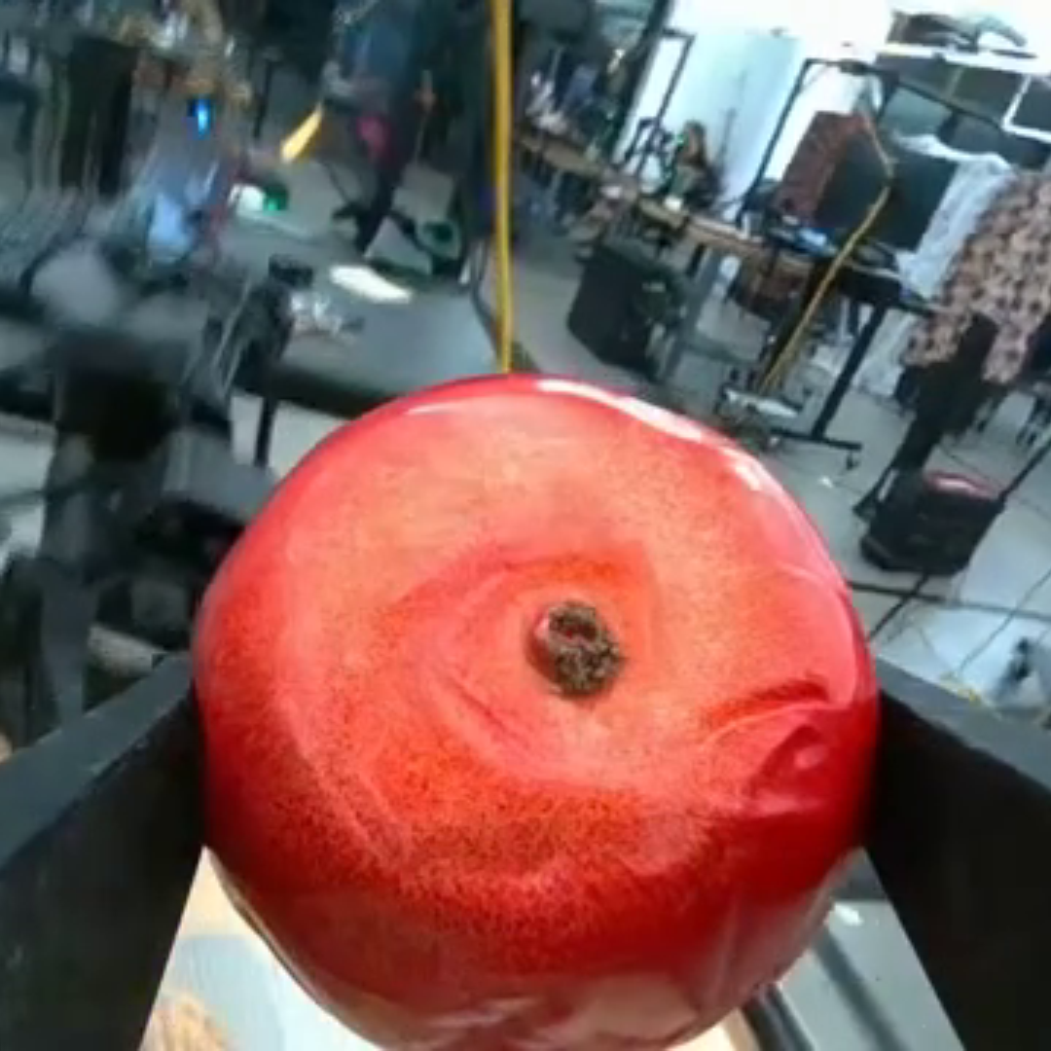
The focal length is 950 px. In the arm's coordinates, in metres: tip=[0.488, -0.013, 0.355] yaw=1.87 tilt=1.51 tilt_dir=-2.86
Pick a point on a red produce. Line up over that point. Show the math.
Red produce: pixel (535, 687)
Going straight down, the gripper lands at: (539, 692)
Offset right in the image ≈ -0.006 m
Offset up in the image ≈ -0.021 m
Image right, in the arm's axes = (cos(yaw), sin(yaw)) = (cos(1.87), sin(1.87)) = (-0.295, 0.956)
Image up, in the arm's axes = (-sin(yaw), cos(yaw)) = (-0.956, -0.295)
Move = offset right · image right + offset up · image up = -0.006 · (-0.295, 0.956) + (-0.021) · (-0.956, -0.295) = (0.022, 0.000) m
Target = tip + move = (0.488, -0.013) + (0.022, 0.000) = (0.510, -0.013) m
Distance to move = √(0.022² + 0.000²) = 0.022 m
Lined up already (within 0.02 m)? 0.022 ≥ 0.02, so no
